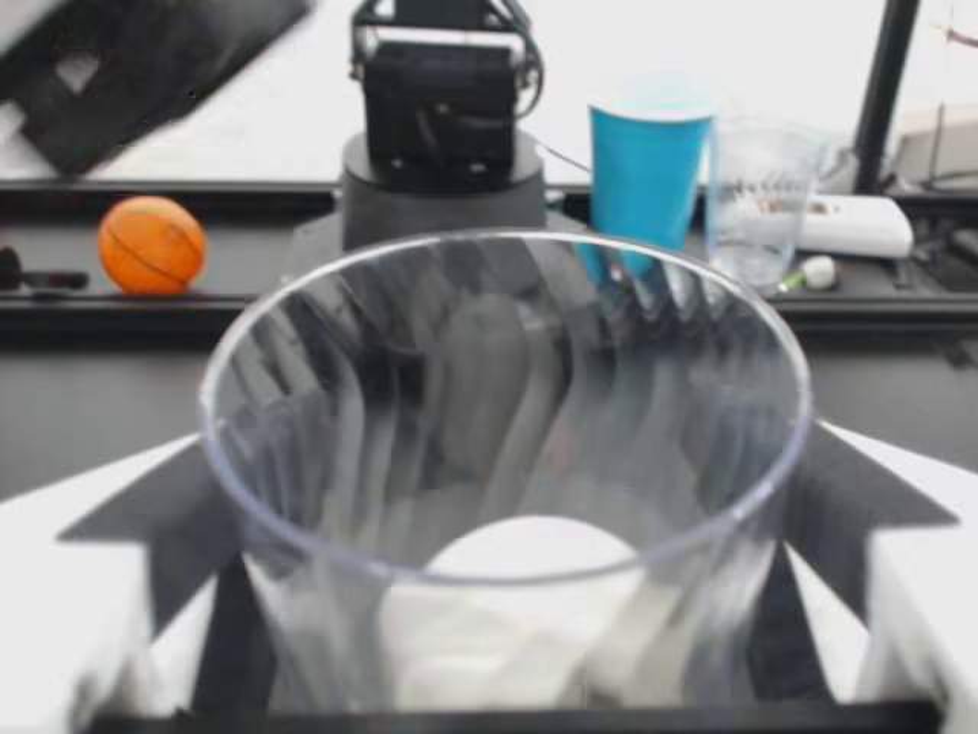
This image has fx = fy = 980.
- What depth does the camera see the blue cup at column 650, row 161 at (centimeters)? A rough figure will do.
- I'd estimate 62 cm.
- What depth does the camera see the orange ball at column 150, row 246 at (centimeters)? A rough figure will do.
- I'd estimate 59 cm.
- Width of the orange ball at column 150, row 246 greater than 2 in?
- Yes
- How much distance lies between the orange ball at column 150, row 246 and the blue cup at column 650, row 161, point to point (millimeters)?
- approx 313 mm
